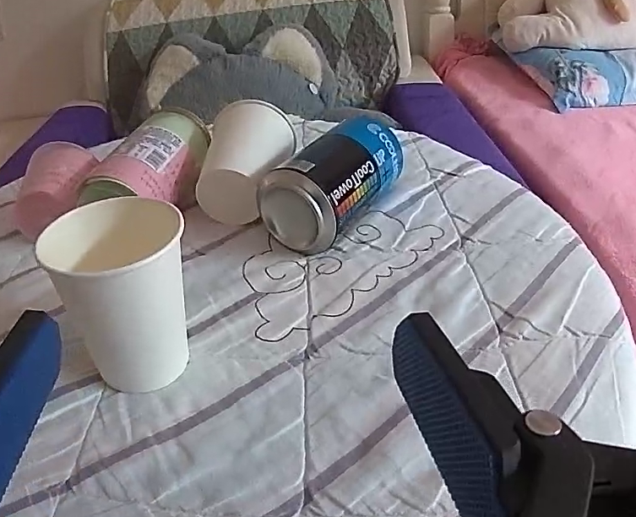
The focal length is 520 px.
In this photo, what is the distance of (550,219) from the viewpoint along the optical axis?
0.381 m

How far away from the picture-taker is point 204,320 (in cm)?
30.6

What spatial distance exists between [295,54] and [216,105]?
19.2 cm

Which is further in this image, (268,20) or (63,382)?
(268,20)

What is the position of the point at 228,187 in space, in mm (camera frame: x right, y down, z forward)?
(-64, -51, 369)

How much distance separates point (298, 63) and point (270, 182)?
0.731 meters

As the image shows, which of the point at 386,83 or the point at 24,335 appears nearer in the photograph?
the point at 24,335

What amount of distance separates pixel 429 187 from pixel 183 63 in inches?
29.50

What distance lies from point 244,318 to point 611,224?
1.809ft

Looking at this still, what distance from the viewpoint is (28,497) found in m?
0.197

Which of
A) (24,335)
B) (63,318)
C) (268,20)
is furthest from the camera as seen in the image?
(268,20)

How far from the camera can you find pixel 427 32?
119.7 cm

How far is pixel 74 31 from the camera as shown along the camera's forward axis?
46.42 inches

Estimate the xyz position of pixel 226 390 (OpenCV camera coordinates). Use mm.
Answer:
(-45, 69, 262)

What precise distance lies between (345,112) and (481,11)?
1.778ft

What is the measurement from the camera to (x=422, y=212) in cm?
39.3

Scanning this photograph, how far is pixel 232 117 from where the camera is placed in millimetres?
403

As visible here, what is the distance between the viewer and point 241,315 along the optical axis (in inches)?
12.13

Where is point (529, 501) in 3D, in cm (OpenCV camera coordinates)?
(3.2, 3.6, 6.7)

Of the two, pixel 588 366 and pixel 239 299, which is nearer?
pixel 588 366

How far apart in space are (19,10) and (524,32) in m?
1.296

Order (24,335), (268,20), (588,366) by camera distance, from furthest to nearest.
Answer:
(268,20)
(588,366)
(24,335)

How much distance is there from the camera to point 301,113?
3.214 ft
